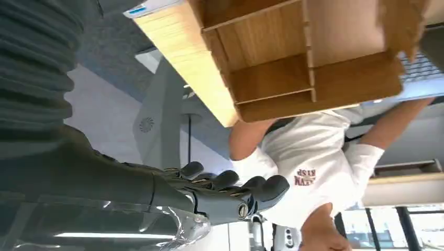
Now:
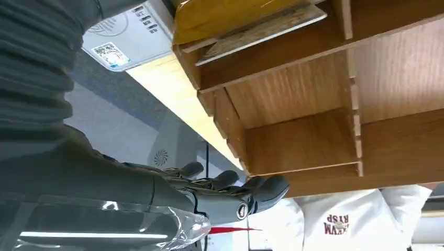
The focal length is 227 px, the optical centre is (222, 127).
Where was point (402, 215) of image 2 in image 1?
[359, 171]
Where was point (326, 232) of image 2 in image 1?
[296, 183]
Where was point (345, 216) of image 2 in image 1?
[313, 171]
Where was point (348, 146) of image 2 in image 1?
[306, 78]
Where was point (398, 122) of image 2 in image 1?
[343, 64]
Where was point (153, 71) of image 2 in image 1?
[157, 21]
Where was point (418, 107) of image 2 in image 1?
[356, 53]
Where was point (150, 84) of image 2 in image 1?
[153, 34]
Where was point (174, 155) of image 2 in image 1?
[159, 121]
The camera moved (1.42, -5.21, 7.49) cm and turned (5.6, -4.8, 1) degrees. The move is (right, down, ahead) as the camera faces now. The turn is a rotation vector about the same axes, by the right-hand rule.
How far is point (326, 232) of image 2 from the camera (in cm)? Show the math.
Same point in image 1: (296, 183)
Lens distortion: small
Corrected for the turn = (296, 183) rotated by (-5.6, 4.8, -1) degrees = (322, 208)
Shift in y = 208 - 232 = -24 px
Pixels from centre = 208 - 127 = 81 px
Depth = (focal length * move down - pixels from centre * move ahead) / shift = (227 * (-5.21) - 81 * 7.49) / (-24) = (-1182.67 - 606.69) / (-24) = -1789.36 / (-24) = 74.6 cm
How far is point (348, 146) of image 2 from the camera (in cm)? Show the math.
Same point in image 1: (306, 78)
Lens distortion: small
Corrected for the turn = (306, 78) rotated by (-5.6, 4.8, -1) degrees = (326, 98)
Shift in y = 98 - 146 = -48 px
Pixels from centre = 98 - 127 = -29 px
Depth = (focal length * move down - pixels from centre * move ahead) / shift = (227 * (-5.21) - (-29) * 7.49) / (-48) = (-1182.67 - (-217.21)) / (-48) = -965.46 / (-48) = 20.1 cm
